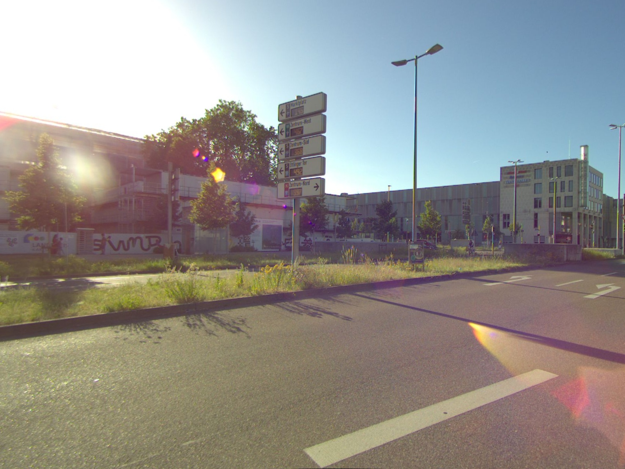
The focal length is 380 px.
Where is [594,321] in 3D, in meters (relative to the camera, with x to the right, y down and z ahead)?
(5.02, 1.48, 6.52)

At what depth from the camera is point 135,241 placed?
41.5 meters

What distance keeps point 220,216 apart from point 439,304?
20.4 metres

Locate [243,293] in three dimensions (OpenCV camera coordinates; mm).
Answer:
(-1450, 1207, 8313)

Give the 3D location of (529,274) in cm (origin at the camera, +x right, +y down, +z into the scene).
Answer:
(821, 144, 1401)

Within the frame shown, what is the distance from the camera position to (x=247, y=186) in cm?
5105

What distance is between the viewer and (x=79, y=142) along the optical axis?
72120 mm

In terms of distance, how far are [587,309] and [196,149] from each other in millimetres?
60275

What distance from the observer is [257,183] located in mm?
52124

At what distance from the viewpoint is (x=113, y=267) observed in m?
18.2

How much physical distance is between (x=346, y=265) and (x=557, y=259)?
1586 cm

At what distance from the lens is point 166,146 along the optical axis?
227 feet

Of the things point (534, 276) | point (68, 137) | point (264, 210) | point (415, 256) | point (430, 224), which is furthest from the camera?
point (68, 137)

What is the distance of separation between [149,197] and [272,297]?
42630 millimetres

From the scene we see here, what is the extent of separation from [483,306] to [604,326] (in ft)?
6.81

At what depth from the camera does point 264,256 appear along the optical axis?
24.3m

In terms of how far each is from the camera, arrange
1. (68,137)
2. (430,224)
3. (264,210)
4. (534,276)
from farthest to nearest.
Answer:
(68,137) > (264,210) > (430,224) > (534,276)

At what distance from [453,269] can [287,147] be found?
7243mm

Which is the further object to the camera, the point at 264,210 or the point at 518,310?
the point at 264,210

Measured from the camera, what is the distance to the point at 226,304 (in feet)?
24.8

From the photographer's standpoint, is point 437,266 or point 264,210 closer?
point 437,266

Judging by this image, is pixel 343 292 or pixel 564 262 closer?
pixel 343 292

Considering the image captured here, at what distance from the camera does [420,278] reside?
1192 centimetres
